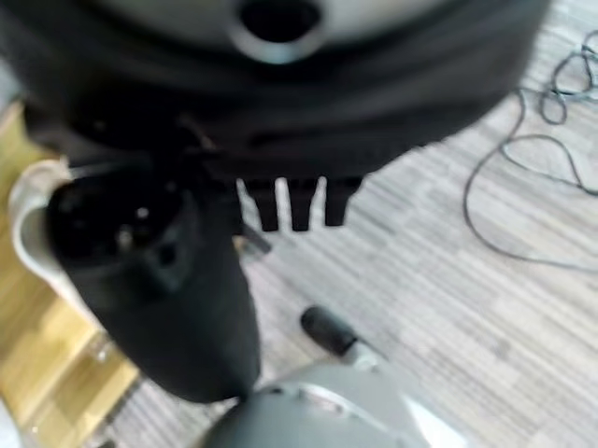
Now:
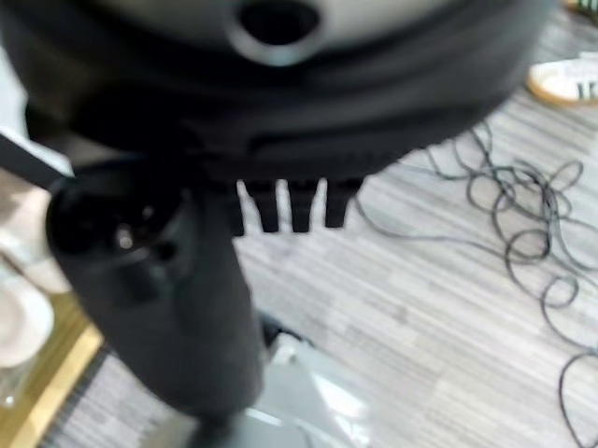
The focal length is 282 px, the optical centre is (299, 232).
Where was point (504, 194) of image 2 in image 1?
out of view
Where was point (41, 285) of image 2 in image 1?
hidden
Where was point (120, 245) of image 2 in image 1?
on the gripper
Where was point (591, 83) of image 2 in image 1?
out of view
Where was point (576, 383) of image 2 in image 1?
out of view
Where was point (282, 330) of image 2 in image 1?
[358, 339]
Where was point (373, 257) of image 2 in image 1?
[475, 276]
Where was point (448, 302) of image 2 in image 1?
[566, 346]
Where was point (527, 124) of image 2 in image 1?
out of view
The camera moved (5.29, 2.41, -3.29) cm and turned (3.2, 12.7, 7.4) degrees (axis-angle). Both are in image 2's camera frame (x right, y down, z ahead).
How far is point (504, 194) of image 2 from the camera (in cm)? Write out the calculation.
In image 1: out of view, so can't triangulate
Depth by eye ≈ 65.3 cm
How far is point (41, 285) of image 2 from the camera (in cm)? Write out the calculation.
In image 1: hidden, so can't triangulate
Depth by eye ≈ 30.3 cm
